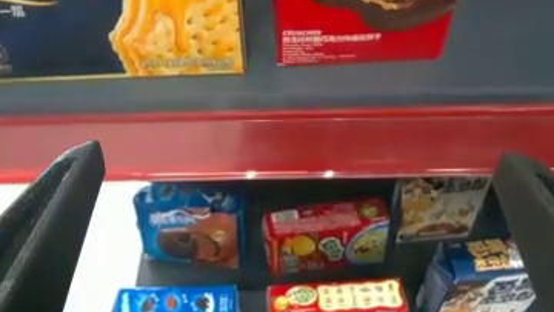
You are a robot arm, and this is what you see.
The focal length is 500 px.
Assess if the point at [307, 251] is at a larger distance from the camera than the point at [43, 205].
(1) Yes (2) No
1
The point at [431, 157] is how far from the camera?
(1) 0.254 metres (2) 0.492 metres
1
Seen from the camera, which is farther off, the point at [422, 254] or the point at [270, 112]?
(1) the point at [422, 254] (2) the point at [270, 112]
1
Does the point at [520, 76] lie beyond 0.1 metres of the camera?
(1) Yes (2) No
1
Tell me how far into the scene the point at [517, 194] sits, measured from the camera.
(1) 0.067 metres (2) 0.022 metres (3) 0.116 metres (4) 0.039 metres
3
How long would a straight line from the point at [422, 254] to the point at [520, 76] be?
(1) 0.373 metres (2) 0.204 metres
1
